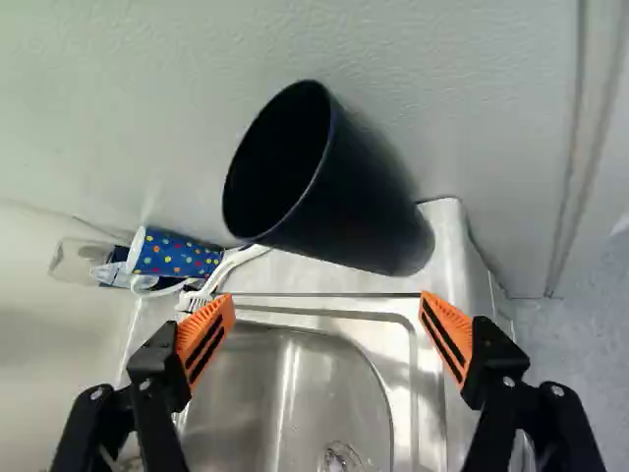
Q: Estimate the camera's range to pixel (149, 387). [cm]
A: approximately 10.1 cm
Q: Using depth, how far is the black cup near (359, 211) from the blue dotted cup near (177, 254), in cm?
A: approximately 42.3 cm
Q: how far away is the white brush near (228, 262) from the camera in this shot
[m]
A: approximately 0.418 m
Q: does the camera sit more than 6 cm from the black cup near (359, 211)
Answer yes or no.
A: yes
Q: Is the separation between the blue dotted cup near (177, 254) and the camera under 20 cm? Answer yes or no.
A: no
